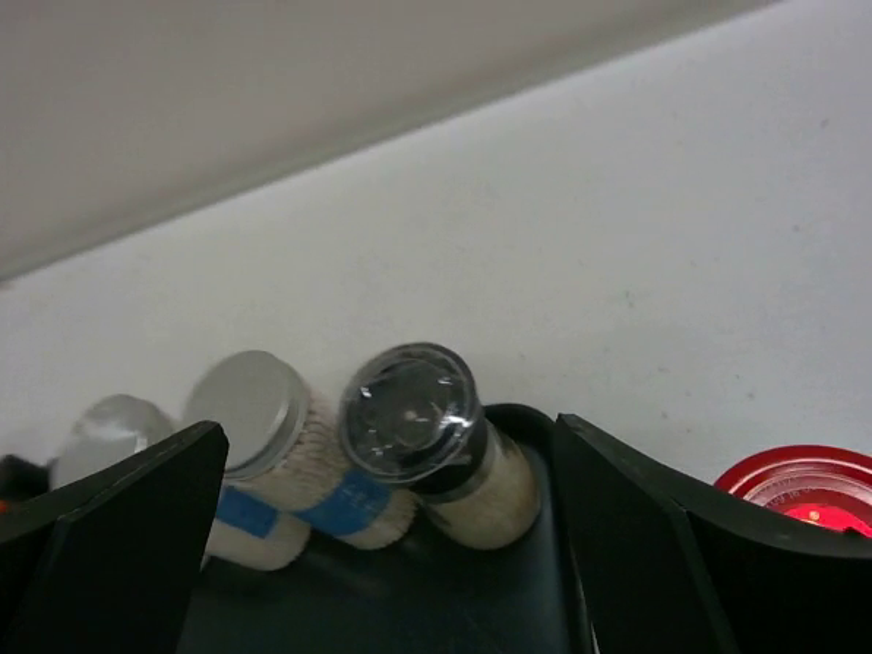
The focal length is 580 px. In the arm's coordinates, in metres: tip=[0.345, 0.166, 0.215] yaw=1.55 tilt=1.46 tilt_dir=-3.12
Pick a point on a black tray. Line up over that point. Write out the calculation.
Black tray: pixel (427, 621)
Going straight down, the gripper lands at: (547, 583)
Error right in the image ~ -0.068 m
Error up in the image ~ -0.014 m
Image right, in the arm's axes = (cos(yaw), sin(yaw)) = (cos(1.55), sin(1.55)) = (0.021, 1.000)
Image up, in the arm's axes = (-sin(yaw), cos(yaw)) = (-1.000, 0.021)
Move = error right * image right + error up * image up = -0.068 * (0.021, 1.000) + (-0.014) * (-1.000, 0.021) = (0.013, -0.068) m
New position = tip + move = (0.345, 0.166) + (0.013, -0.068) = (0.358, 0.098) m
Length of the move = sqrt(0.013**2 + (-0.068)**2) = 0.069 m
Already lined up (within 0.02 m)? 0.069 >= 0.02, so no
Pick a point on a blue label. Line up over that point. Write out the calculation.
Blue label: pixel (360, 498)
Going straight down, the gripper lands at: (547, 583)
Error right in the image ~ -0.077 m
Error up in the image ~ 0.035 m
Image right, in the arm's axes = (cos(yaw), sin(yaw)) = (cos(1.55), sin(1.55)) = (0.021, 1.000)
Image up, in the arm's axes = (-sin(yaw), cos(yaw)) = (-1.000, 0.021)
Move = error right * image right + error up * image up = -0.077 * (0.021, 1.000) + 0.035 * (-1.000, 0.021) = (-0.037, -0.076) m
New position = tip + move = (0.345, 0.166) + (-0.037, -0.076) = (0.308, 0.090) m
Length of the move = sqrt((-0.037)**2 + (-0.076)**2) = 0.085 m
Already lined up (within 0.02 m)? 0.085 >= 0.02, so no
